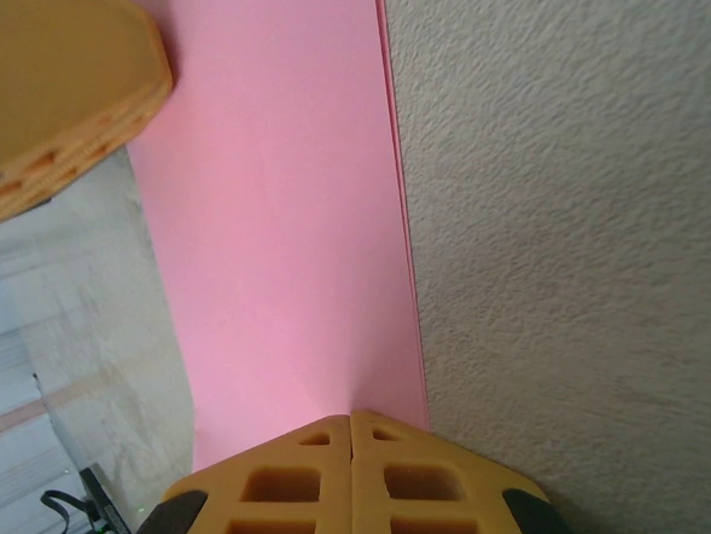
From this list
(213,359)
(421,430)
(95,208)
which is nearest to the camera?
(421,430)

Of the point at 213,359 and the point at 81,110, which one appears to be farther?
the point at 213,359

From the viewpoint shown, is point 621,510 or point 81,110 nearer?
point 621,510

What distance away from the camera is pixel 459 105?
0.06m

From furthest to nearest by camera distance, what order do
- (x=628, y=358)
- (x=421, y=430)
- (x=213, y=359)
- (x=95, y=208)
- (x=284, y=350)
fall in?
(x=95, y=208) → (x=213, y=359) → (x=284, y=350) → (x=421, y=430) → (x=628, y=358)

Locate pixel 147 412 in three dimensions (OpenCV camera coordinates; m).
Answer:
(-0.096, 0.067, 0.220)

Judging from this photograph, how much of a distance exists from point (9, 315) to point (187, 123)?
64.4cm

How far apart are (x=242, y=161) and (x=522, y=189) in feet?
0.19

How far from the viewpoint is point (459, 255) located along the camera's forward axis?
62 mm

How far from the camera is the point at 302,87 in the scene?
73 millimetres

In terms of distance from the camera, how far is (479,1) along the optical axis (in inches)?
1.93

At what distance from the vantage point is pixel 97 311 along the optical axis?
0.23m

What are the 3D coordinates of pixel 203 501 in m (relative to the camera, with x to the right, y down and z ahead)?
(-0.020, 0.030, 0.061)

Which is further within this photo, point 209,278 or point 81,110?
point 209,278

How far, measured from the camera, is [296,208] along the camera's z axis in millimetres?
84

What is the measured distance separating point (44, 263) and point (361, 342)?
0.28 m

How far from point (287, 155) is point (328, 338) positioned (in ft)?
0.11

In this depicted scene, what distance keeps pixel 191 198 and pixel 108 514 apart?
446 millimetres

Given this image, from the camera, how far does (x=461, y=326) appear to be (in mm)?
66

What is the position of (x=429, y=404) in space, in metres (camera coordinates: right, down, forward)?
(0.012, 0.022, 0.076)

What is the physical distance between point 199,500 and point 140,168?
0.319 feet

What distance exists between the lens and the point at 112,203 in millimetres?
156

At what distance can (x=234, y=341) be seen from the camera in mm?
121
